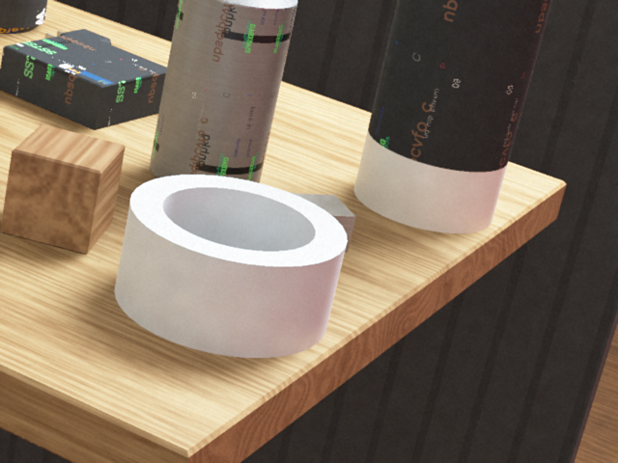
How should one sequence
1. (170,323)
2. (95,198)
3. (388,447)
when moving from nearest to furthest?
(170,323) → (95,198) → (388,447)

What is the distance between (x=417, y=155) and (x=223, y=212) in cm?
16.5

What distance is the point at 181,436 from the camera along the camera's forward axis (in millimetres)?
666

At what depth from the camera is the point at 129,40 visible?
46.56 inches

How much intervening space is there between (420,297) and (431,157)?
0.099 m

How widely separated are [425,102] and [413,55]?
0.092 feet

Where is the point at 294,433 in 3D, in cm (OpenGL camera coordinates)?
(-1.5, -19.9, -156.6)

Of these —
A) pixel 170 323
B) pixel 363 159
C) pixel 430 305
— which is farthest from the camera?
pixel 363 159

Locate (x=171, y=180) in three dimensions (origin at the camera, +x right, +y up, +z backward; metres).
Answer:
(-0.069, 0.025, -0.800)

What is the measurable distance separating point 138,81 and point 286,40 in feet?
0.471

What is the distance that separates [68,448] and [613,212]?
2.549 feet

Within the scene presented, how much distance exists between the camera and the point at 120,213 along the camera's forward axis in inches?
34.37

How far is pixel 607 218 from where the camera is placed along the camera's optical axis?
4.476ft

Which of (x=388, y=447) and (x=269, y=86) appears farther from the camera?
(x=388, y=447)

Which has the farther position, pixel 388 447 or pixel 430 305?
pixel 388 447

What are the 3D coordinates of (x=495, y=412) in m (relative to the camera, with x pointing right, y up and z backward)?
(0.171, -0.166, -1.460)

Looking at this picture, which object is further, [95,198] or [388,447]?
[388,447]

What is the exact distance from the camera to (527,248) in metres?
1.405

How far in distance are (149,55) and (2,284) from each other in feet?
1.390

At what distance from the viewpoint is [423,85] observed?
92.0 centimetres

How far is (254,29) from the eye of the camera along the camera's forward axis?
0.878 m

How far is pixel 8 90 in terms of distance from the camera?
1.015 m

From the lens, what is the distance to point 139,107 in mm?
1018
